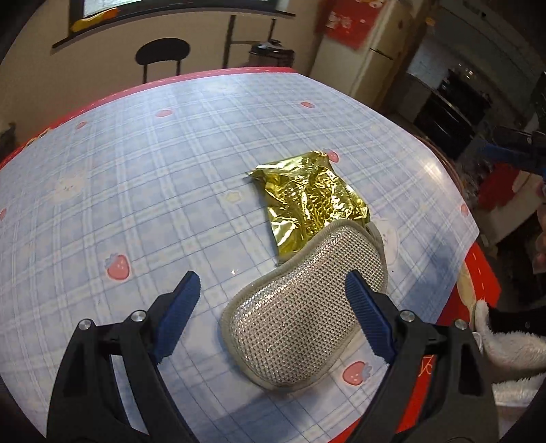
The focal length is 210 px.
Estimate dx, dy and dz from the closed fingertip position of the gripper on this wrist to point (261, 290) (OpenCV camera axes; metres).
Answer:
(-0.008, 0.018, 0.017)

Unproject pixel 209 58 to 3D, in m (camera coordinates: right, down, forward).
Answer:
(-0.414, -1.033, 1.018)

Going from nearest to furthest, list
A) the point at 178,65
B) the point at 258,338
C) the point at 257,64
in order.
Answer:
the point at 258,338 → the point at 178,65 → the point at 257,64

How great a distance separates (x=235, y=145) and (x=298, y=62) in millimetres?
1771

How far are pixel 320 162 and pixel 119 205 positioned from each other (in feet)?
0.784

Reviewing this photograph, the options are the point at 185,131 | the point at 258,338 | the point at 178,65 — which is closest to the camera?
the point at 258,338

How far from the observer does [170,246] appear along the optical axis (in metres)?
0.172

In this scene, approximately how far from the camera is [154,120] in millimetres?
266

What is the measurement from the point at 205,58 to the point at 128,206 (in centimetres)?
133.2

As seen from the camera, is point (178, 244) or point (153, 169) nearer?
point (178, 244)

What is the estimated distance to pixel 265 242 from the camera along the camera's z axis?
19.5 cm

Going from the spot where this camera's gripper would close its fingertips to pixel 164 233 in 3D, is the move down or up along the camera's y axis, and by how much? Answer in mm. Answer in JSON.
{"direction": "up", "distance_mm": 21}

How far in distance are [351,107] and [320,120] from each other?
0.410 feet

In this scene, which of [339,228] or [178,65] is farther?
[178,65]

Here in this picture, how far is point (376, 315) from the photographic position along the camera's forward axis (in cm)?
7.4

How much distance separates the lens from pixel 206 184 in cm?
21.7

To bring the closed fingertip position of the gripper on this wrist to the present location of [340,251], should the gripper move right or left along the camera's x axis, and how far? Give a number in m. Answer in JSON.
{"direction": "right", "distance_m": 0.058}

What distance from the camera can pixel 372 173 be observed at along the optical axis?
291mm

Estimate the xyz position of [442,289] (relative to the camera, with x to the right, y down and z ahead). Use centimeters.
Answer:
(23.0, 9.7, 20.3)

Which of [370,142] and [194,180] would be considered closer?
[194,180]

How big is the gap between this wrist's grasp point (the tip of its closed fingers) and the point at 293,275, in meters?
0.031

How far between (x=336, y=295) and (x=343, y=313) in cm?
1.7

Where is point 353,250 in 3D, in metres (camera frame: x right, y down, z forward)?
(0.071, 0.029, 0.176)

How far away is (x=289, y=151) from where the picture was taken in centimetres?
27.5

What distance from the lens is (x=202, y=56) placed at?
0.971m

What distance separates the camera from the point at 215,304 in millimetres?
155

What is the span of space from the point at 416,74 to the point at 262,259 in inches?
160.51
